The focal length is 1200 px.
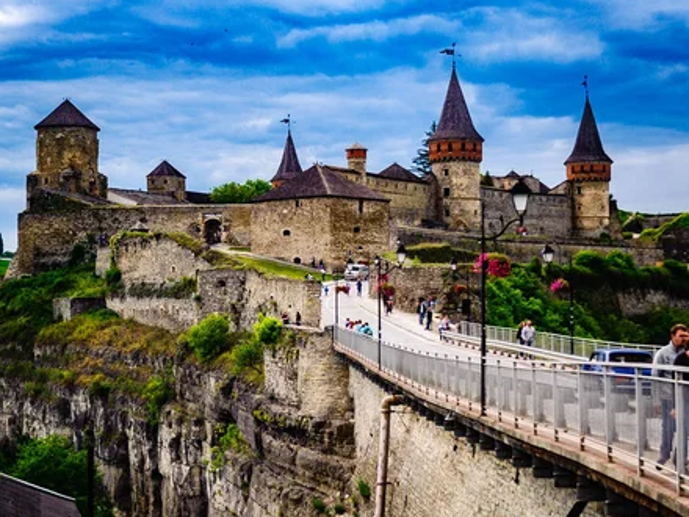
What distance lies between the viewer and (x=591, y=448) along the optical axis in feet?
48.0

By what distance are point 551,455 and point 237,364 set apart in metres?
31.5

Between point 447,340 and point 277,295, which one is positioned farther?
point 277,295

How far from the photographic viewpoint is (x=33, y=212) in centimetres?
7590

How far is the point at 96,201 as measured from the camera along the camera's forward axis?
256 ft

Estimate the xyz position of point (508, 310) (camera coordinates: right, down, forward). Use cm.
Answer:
(722, 232, 5327)

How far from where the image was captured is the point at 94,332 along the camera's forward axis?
209ft

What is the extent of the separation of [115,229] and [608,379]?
6351 centimetres

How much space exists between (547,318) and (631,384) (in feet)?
134

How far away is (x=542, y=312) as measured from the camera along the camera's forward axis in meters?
54.6

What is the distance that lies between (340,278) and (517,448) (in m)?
43.4

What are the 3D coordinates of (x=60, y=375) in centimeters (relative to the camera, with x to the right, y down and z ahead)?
(-1522, 625, 6372)

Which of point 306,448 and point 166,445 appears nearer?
point 306,448

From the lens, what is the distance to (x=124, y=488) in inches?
2226

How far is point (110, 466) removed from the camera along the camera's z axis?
189 ft

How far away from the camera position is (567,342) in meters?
32.8

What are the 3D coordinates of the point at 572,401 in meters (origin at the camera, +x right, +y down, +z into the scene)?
(2.99, 1.88, 15.86)

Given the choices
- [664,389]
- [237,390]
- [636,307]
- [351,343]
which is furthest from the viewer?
[636,307]

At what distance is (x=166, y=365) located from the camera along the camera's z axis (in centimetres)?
5579

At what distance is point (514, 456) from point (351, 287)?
38.2 meters

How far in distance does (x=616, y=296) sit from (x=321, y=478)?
3301 cm

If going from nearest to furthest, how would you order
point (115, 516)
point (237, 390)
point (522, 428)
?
point (522, 428) → point (237, 390) → point (115, 516)

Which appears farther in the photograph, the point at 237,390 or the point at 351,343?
the point at 237,390
